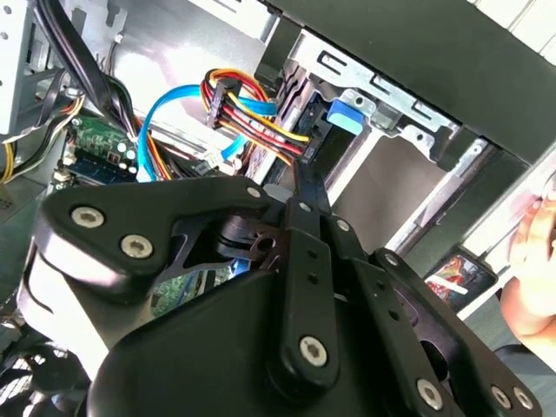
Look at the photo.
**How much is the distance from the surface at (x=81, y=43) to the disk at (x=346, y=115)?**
roughly 13.8 cm

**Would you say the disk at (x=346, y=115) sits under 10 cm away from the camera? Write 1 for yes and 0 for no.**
0

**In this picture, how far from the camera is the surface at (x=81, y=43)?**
roughly 17.3 cm

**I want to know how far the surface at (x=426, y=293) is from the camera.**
roughly 10.9 cm

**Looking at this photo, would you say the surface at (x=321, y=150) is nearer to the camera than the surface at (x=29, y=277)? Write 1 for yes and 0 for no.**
0

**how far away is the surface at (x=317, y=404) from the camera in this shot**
roughly 6.4 cm

